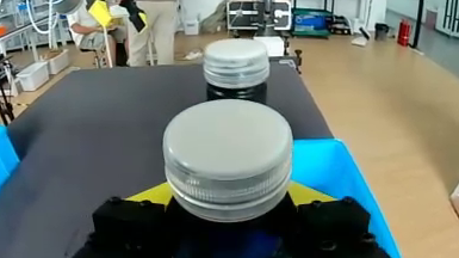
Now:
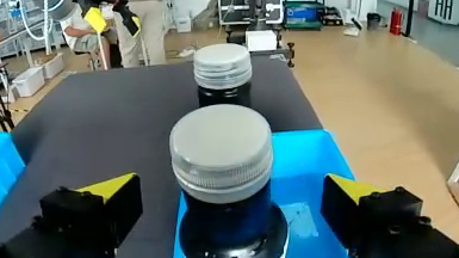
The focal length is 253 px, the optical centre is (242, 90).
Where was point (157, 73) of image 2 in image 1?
[165, 73]
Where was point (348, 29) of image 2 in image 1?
[356, 38]
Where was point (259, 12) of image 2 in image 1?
[267, 18]
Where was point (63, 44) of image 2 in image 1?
[70, 41]
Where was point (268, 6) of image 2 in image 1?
[277, 12]
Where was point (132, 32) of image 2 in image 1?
[139, 29]
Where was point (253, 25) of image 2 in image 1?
[261, 31]
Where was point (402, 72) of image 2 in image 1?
[409, 83]
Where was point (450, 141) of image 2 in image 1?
[454, 155]
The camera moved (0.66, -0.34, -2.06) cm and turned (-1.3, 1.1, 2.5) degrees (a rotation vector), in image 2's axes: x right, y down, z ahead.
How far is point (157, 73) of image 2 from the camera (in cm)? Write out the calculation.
Same point in image 1: (165, 73)
Lens distortion: small
With the camera's turn undone = (165, 73) rotated by (1.3, -1.1, -2.5) degrees = (159, 71)
Shift in x = 159 - 157 = 2 px, too small to triangulate
Depth ≈ 65.1 cm
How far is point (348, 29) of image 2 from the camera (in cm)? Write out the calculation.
Same point in image 1: (356, 38)
Lens distortion: too large to triangulate
Depth ≈ 373.0 cm
